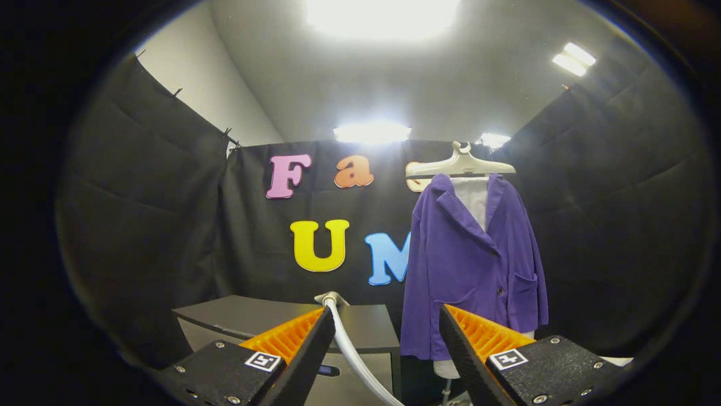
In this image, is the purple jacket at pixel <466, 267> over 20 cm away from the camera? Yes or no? yes
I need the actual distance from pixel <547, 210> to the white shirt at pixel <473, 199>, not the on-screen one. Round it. Roughly 66 cm.
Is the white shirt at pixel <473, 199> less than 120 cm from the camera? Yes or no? yes
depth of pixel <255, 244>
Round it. Depth: 107 cm.
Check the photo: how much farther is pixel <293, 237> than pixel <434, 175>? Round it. It's 46 cm farther away.
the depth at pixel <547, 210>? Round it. Around 82 cm.
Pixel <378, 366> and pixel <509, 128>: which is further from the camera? Pixel <509, 128> is deeper.
